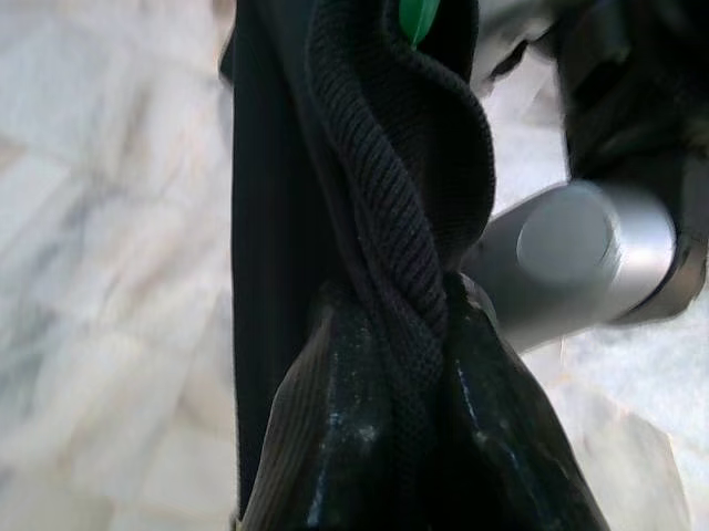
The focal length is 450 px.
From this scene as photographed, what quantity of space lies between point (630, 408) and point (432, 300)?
1.002 metres

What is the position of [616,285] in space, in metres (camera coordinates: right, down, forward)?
(0.136, 0.012, 0.235)

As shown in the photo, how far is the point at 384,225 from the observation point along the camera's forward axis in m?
0.065

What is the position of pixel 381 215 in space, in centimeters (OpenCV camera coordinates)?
(0.3, -0.7, 6.5)

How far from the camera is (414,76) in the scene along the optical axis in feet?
0.229

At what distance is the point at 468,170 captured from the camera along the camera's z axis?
7.8 cm

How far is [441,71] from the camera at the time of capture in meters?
0.070

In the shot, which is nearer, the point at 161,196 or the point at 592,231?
the point at 592,231

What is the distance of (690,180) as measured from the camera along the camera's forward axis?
249 millimetres

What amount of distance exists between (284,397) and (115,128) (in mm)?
1102

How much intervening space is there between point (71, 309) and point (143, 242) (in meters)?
0.184

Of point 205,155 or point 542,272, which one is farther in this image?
point 205,155

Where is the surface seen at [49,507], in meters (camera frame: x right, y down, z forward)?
(-0.556, 0.436, 0.795)

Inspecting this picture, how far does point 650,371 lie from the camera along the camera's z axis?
89.7 centimetres

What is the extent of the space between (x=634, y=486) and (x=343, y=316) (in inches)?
39.55

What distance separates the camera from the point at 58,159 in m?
0.940

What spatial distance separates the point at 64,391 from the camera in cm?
83.2

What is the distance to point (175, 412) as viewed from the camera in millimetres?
839

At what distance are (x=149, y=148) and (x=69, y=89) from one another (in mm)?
236

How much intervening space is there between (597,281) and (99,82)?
1133 mm
